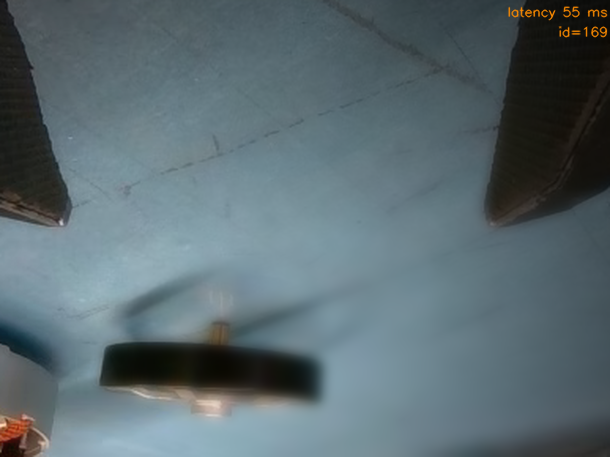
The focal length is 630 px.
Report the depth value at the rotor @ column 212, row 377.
Roughly 20.5 centimeters

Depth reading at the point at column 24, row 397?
Roughly 23.6 centimeters

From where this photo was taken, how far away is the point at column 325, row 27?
Roughly 13.4 centimeters

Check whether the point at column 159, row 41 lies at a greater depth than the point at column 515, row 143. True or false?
True

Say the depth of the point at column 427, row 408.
Roughly 34.2 centimeters

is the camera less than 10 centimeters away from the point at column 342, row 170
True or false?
False

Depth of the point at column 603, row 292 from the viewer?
Roughly 23.9 centimeters

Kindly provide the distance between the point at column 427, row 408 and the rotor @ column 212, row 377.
Roughly 17.7 centimeters

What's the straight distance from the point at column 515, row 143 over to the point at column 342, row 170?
Roughly 8.4 centimeters

